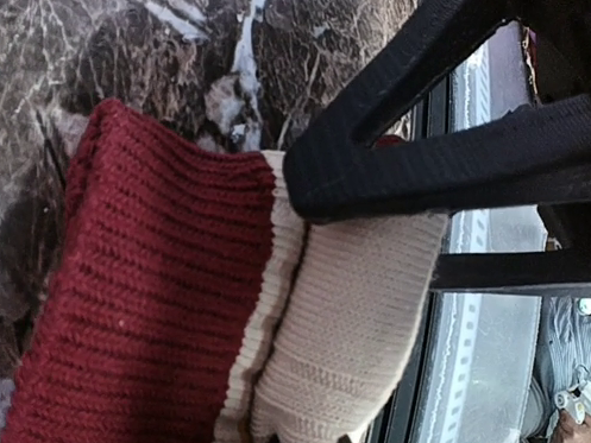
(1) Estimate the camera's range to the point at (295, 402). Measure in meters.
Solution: Approximately 0.076 m.
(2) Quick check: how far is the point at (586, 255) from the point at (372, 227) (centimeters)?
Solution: 6.4 cm
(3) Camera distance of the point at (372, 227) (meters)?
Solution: 0.080 m.
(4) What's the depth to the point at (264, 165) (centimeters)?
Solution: Maybe 8.5 cm.
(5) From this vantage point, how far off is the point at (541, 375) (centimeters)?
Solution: About 71.5 cm.
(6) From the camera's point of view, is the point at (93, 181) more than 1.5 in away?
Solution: Yes
